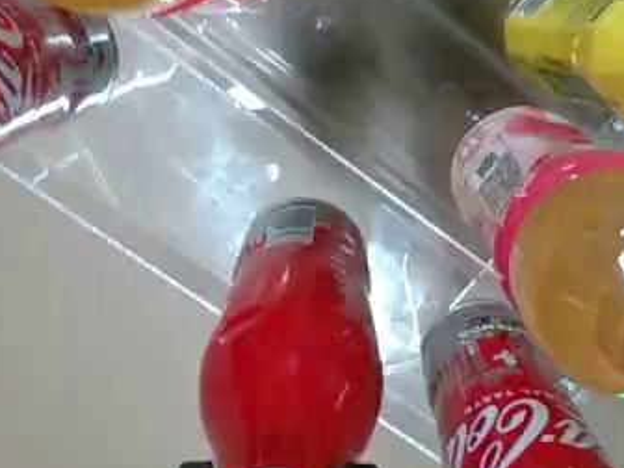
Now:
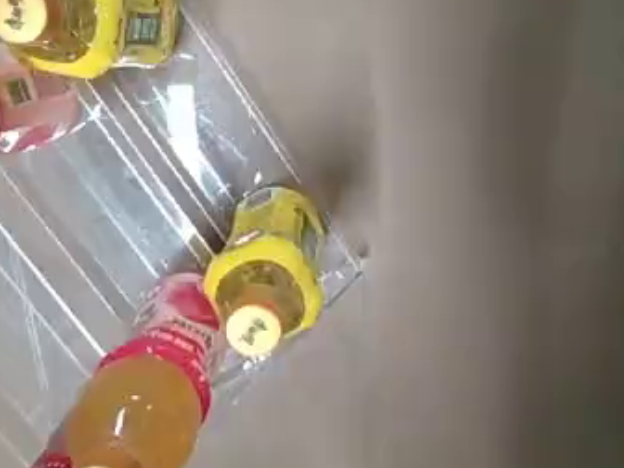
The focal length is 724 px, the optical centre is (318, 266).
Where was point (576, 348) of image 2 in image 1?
out of view
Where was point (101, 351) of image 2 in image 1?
[371, 291]
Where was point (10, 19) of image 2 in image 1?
out of view
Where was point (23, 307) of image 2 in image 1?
hidden
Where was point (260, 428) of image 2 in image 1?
hidden
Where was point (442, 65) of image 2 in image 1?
out of view
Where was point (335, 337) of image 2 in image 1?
out of view
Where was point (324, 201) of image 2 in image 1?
out of view
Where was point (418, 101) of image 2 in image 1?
out of view
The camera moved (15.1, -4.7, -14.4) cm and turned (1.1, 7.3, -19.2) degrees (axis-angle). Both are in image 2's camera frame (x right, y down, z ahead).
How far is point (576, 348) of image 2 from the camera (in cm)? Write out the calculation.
In image 1: out of view, so can't triangulate
Depth by eye ≈ 60.5 cm
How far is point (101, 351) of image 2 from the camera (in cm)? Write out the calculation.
In image 1: (371, 291)
Lens distortion: small
With the camera's turn undone = (371, 291) rotated by (-1.1, -7.3, 19.2) degrees = (267, 305)
Shift in x = 267 - 101 = 166 px
Pixels from centre = 267 - 318 = -51 px
Depth = (focal length · move right - pixels from centre · move ahead) / shift = (724 · 15.1 - (-51) · (-14.4)) / 166 = (10932.4 - 734.4) / 166 = 10198 / 166 = 61.4 cm
